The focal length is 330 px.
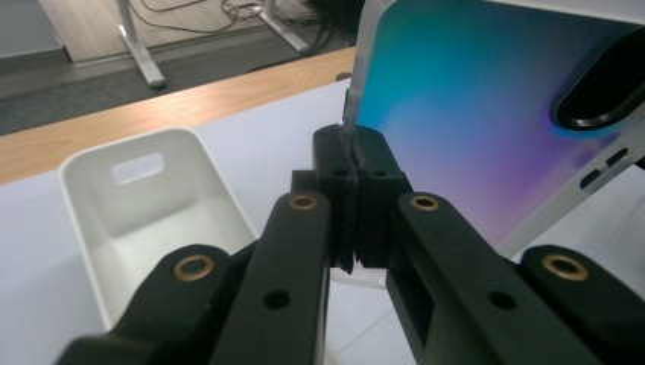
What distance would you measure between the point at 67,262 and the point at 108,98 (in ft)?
4.173

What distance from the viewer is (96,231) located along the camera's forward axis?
243 millimetres

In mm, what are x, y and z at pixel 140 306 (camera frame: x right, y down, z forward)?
(-29, 20, 53)

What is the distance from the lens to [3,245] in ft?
0.905

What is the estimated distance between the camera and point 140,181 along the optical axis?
0.916 ft

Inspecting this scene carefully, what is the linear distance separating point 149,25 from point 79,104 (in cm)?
63.6

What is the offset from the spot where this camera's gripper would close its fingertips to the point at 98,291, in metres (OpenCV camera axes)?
(-0.125, 0.063, 0.068)

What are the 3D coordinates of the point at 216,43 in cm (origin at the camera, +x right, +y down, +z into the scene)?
(-54.4, -71.7, 168.9)

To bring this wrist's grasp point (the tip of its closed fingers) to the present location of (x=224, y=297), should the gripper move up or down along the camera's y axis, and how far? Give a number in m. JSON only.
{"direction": "down", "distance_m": 0.025}

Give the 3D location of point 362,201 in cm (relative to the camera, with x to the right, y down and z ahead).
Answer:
(1.0, 0.5, 8.6)

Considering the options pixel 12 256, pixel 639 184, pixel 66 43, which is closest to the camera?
pixel 12 256

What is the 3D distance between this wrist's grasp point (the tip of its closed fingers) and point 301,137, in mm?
318

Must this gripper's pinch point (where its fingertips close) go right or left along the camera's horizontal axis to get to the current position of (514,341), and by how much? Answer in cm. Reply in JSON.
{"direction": "right", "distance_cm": 2.1}

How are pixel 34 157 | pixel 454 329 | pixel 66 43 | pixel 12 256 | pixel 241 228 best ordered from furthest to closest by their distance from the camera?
pixel 66 43
pixel 34 157
pixel 12 256
pixel 241 228
pixel 454 329

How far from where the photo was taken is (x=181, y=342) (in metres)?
0.047

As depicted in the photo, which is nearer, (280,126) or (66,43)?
(280,126)

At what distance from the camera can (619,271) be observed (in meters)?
0.367

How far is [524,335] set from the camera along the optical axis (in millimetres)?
45

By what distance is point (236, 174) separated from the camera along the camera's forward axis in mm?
365

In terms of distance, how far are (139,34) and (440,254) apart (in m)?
1.917

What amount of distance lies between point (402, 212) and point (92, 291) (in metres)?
0.291

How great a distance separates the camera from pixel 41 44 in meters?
1.281

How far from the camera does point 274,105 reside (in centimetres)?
44.9

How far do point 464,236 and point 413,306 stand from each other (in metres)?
0.020

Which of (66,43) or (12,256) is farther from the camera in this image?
(66,43)

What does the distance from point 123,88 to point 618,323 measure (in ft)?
5.300
